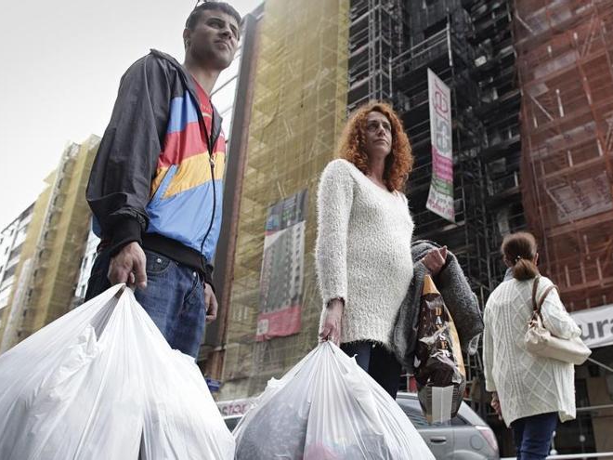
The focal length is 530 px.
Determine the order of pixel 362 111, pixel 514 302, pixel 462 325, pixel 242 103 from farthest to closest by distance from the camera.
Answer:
pixel 242 103 > pixel 514 302 > pixel 362 111 > pixel 462 325

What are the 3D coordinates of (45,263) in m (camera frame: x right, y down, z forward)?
(-15.98, 2.05, 32.49)

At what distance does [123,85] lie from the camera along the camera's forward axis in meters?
1.49

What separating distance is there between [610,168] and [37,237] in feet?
106

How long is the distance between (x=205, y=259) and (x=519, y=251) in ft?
5.85

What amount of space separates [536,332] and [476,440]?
225 cm

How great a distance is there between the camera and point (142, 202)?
1309 mm

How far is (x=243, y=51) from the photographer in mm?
26483

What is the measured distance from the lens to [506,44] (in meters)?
15.1

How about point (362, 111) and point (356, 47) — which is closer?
point (362, 111)

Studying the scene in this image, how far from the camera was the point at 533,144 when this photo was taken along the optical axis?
36.8 ft

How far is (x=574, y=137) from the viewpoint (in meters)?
10.6

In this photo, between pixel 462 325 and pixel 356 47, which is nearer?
pixel 462 325

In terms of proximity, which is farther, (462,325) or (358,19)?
(358,19)

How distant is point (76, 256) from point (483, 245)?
996 inches

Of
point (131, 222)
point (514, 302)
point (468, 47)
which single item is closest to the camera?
point (131, 222)

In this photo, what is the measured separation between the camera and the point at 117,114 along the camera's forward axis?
4.63ft

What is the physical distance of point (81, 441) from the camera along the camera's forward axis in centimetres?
88

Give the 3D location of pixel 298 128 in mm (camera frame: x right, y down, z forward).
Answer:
(-261, -3281, 17264)

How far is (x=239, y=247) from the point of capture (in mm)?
18804

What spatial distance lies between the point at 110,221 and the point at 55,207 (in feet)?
118

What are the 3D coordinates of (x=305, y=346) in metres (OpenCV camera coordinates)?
(-0.04, 3.02, 13.88)

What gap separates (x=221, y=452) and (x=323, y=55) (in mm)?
17451
